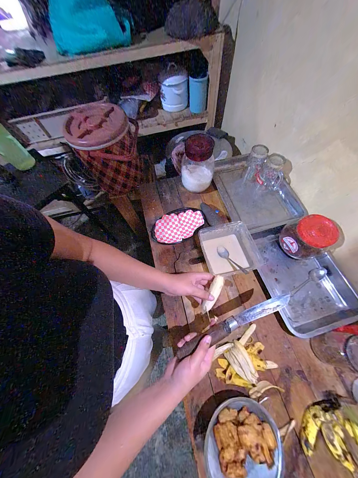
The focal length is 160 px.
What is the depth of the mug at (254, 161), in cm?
68.3
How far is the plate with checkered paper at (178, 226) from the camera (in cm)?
62.9
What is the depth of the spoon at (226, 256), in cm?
55.4
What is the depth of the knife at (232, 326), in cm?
34.4
